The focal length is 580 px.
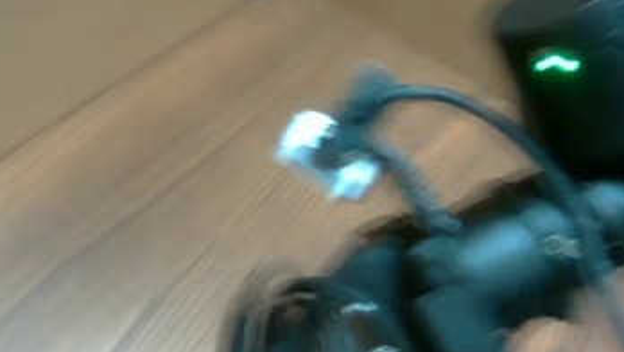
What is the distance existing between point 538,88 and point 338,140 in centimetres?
7.9

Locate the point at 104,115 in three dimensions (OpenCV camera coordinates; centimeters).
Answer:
(-26.9, -7.8, 73.1)

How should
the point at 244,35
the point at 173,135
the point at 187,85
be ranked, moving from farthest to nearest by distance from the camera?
the point at 244,35 → the point at 187,85 → the point at 173,135

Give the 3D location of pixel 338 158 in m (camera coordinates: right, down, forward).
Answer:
(0.010, -0.007, 0.252)

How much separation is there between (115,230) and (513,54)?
502 mm

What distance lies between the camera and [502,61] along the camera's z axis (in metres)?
0.241

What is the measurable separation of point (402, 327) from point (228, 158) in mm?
520

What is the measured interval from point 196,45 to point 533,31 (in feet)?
2.304

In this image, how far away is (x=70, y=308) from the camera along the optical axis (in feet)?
1.826

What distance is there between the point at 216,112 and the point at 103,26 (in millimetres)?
185

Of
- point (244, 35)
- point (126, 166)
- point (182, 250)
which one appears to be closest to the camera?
point (182, 250)

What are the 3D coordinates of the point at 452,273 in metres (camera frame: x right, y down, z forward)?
(0.052, 0.037, 0.226)

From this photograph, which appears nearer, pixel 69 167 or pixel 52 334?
pixel 52 334

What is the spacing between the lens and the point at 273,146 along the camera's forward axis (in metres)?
0.773

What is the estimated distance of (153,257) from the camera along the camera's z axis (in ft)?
2.029

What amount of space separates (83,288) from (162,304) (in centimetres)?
8.4

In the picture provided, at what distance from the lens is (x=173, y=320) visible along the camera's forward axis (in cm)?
57.8

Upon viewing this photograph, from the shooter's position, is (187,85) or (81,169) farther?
(187,85)

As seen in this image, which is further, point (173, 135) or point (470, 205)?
point (173, 135)

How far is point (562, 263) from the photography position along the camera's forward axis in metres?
0.245

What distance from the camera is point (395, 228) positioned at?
0.892 feet

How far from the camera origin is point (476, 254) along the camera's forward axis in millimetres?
246

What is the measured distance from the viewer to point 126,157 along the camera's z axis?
69.9 centimetres
